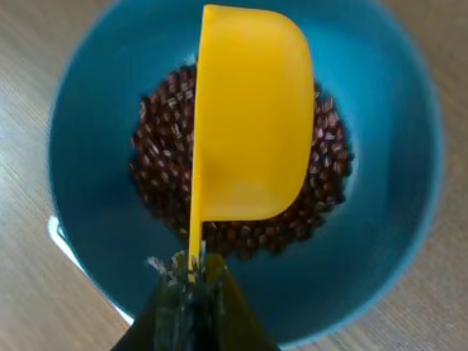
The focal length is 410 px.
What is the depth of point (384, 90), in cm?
18.6
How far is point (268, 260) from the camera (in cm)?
21.9
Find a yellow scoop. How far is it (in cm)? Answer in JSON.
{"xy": [254, 66], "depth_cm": 10.5}
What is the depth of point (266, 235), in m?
0.222
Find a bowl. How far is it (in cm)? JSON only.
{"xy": [311, 287], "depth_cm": 18.9}
